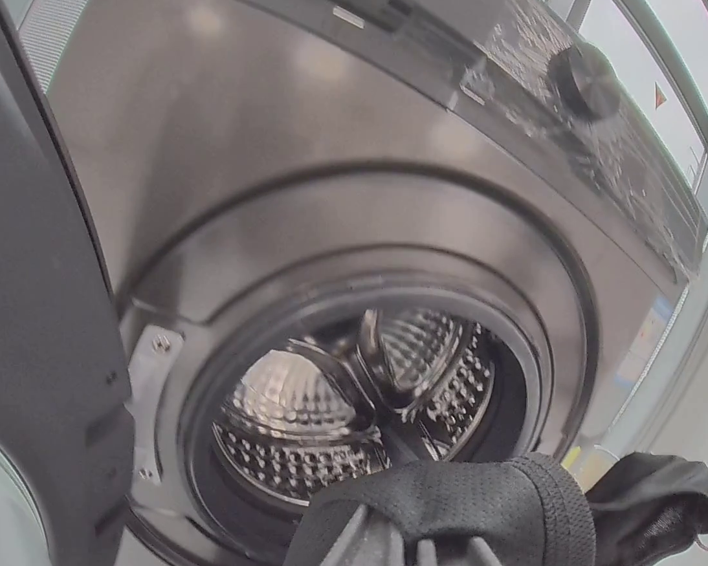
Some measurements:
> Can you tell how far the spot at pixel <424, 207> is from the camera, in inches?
Roughly 8.0 inches.
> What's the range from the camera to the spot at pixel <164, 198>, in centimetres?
Roughly 16.8 centimetres.
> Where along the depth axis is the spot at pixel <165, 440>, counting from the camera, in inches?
Roughly 8.3 inches.
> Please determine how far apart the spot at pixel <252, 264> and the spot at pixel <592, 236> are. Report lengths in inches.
Roughly 10.0 inches.
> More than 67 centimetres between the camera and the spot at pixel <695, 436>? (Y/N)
Y.
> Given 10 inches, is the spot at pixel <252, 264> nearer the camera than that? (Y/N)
Y.
